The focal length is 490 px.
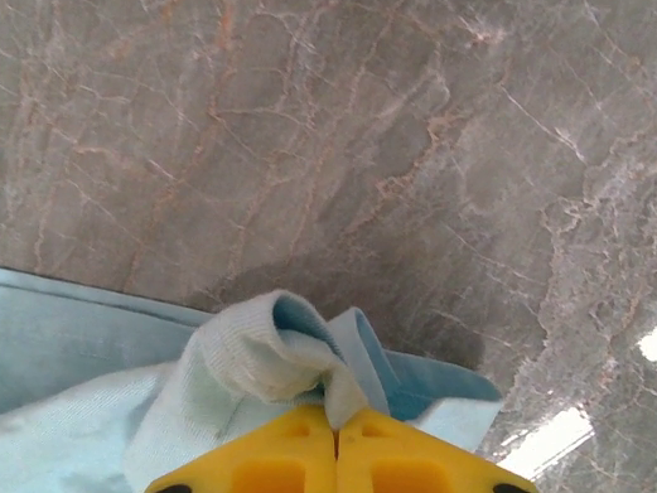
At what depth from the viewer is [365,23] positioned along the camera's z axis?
0.14 m

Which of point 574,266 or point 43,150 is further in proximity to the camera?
point 43,150

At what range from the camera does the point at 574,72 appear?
136 millimetres

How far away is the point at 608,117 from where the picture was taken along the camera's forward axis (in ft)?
0.45

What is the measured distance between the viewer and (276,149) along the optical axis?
15.5cm

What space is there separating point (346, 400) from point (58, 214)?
135mm

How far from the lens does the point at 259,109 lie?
0.15m

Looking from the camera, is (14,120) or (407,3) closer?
(407,3)

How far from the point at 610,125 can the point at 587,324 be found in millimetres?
60

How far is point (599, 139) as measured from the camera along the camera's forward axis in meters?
0.14

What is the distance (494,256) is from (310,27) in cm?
8.8

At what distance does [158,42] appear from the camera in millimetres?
154

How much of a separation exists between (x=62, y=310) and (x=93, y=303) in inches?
0.52

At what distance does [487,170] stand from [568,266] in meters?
0.04

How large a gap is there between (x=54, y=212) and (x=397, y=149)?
0.12 metres

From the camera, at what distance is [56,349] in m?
0.18

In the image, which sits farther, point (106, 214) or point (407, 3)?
point (106, 214)

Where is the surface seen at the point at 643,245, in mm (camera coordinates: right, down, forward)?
(93, 0, 142)

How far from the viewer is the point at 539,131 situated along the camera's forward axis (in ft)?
0.46

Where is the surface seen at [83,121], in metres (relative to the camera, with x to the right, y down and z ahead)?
(-0.081, -0.041, 0.164)

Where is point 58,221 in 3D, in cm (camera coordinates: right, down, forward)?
(-9.4, -0.9, 17.2)
